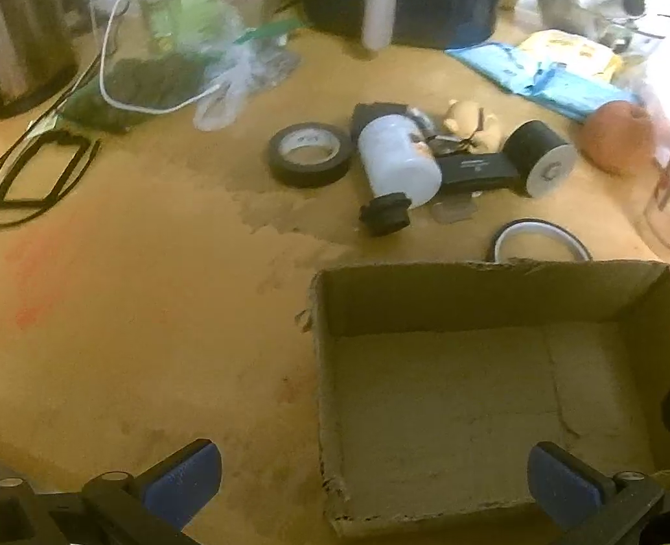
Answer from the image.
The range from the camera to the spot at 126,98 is 45 centimetres.
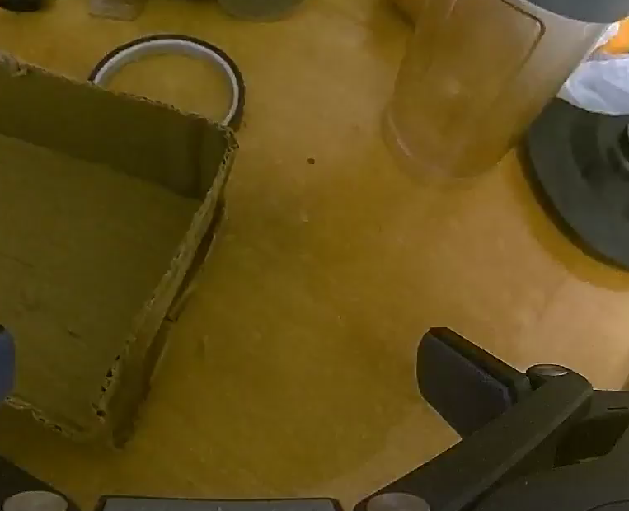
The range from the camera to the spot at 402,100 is 31 centimetres.
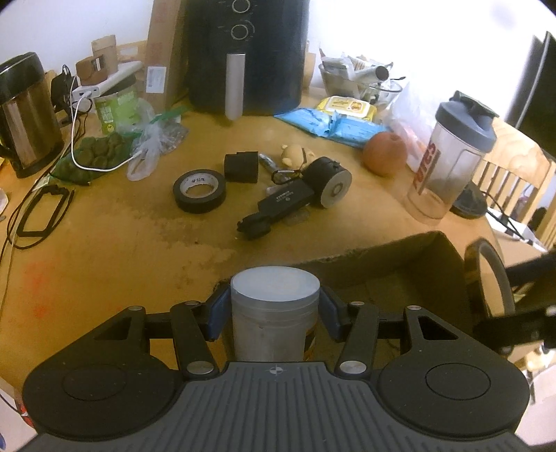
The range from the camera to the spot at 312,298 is 12 centimetres.
